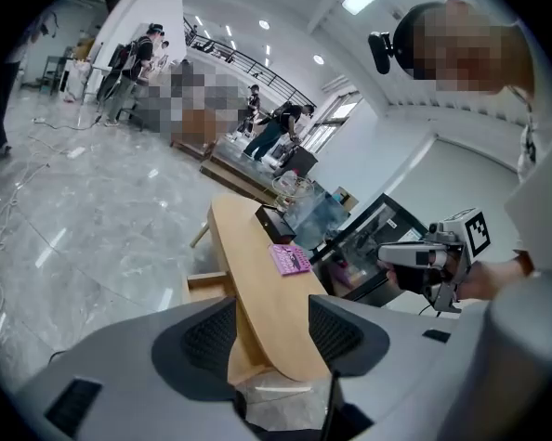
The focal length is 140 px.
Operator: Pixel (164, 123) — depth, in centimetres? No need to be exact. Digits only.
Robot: 180
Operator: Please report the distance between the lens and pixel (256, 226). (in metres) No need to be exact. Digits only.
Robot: 0.77
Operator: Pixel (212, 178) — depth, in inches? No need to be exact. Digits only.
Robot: 72
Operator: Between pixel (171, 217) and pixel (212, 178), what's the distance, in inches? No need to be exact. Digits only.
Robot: 40
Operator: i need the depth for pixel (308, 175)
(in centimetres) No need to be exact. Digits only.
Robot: 336
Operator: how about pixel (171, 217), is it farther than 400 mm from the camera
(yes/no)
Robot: yes
